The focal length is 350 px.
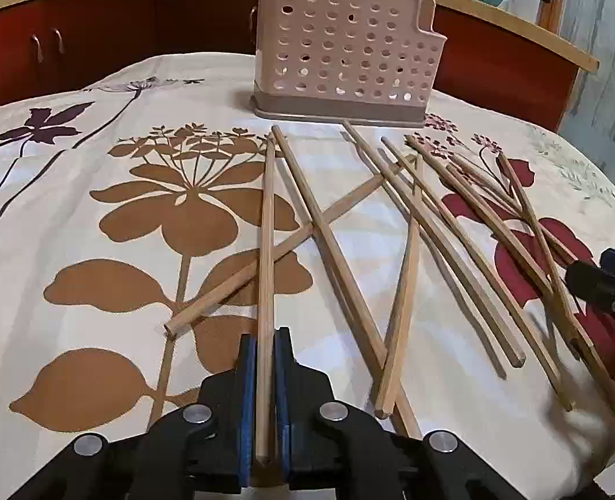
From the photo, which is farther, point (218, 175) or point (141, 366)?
point (218, 175)

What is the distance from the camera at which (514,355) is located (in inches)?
5.56

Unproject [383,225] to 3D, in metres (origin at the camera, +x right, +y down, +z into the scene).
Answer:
(0.047, -0.015, 0.214)

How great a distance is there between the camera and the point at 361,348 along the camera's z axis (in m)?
0.148

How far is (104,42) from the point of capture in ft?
2.198

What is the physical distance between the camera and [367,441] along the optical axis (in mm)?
70

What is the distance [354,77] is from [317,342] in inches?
9.98

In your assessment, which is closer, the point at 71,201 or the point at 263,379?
the point at 263,379

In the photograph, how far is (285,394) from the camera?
9.0 centimetres

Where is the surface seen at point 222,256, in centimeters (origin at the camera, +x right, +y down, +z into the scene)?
(-4.2, 0.3, 17.4)

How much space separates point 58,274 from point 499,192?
33.1 centimetres

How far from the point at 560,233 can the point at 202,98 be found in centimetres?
37.4

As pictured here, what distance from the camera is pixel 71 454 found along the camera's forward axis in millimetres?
54

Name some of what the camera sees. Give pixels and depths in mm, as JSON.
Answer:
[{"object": "perforated utensil holder", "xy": [344, 53], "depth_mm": 280}]

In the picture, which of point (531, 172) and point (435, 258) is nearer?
point (435, 258)

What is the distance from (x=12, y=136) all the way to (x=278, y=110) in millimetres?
276

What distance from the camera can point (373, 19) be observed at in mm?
263

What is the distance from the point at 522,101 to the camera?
642 millimetres
